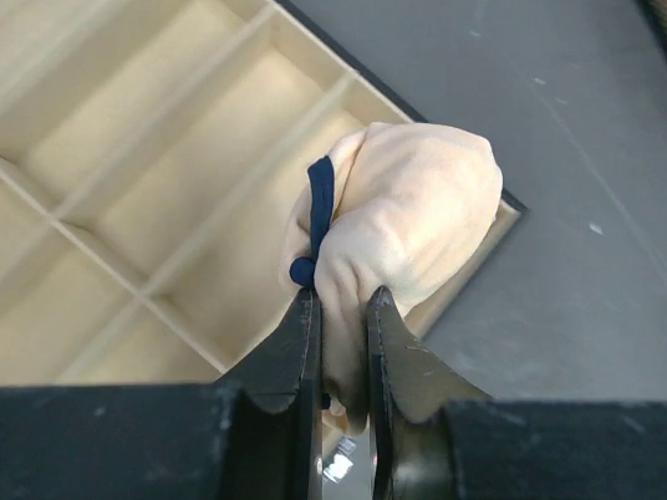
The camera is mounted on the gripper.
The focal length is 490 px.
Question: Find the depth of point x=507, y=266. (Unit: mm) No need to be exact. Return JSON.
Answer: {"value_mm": 308}

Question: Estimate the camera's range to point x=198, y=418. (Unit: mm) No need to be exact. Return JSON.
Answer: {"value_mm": 36}

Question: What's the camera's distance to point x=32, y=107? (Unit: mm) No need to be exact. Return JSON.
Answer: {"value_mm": 259}

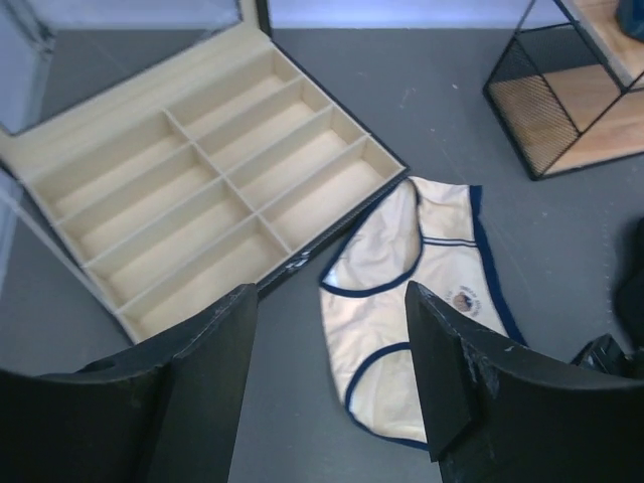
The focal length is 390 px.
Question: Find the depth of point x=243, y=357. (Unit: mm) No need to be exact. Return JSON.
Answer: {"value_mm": 127}

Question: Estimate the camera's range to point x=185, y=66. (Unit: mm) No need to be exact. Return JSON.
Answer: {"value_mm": 462}

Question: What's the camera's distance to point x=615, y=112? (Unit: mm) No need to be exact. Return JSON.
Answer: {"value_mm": 547}

